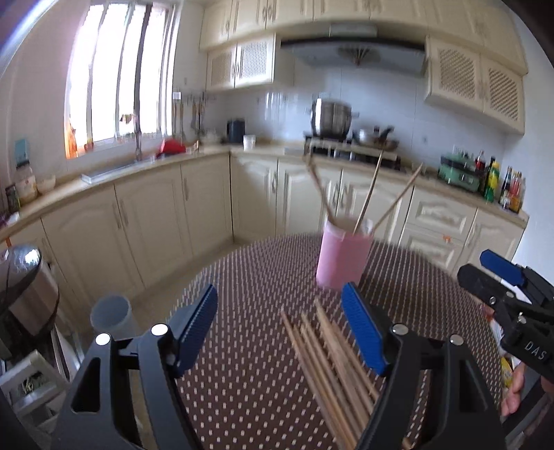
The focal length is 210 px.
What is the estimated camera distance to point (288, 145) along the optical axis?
65.88 inches

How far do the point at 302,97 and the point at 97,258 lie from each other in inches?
73.69

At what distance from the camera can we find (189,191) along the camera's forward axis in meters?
1.324

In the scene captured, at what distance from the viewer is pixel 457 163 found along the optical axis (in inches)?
34.28

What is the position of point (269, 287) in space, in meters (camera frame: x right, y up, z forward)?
(-0.018, -0.101, 0.387)

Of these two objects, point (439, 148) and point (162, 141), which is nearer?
point (439, 148)

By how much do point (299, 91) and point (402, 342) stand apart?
192.5 cm

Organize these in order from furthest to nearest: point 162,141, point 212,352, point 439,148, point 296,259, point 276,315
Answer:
1. point 162,141
2. point 439,148
3. point 296,259
4. point 276,315
5. point 212,352

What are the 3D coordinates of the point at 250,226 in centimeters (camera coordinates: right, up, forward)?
(-23.6, 5.2, 171.1)

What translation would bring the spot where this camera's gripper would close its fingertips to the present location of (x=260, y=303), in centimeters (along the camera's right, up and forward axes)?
(-3.2, -8.5, 22.1)

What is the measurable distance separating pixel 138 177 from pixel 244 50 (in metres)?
1.399

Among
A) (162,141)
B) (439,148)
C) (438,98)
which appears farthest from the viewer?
(162,141)

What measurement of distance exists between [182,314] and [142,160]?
1758mm

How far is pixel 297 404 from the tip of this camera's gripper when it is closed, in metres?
0.188

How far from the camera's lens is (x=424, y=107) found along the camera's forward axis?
1.108 meters

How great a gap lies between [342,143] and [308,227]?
0.596 metres

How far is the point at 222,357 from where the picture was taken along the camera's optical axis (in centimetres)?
25.3

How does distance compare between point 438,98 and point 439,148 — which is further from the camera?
point 439,148

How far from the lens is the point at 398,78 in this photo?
1.112m

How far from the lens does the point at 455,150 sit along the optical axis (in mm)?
1107

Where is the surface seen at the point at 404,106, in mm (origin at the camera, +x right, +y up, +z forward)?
(930, 940, 1191)

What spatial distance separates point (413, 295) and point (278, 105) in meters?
1.837

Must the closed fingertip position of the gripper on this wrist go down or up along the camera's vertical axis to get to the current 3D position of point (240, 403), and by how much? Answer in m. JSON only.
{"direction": "down", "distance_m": 0.173}

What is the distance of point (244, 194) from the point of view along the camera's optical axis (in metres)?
1.613

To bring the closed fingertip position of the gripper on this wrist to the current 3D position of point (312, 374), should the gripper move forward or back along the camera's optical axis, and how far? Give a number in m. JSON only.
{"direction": "forward", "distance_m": 0.100}

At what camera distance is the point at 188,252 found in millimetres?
1468
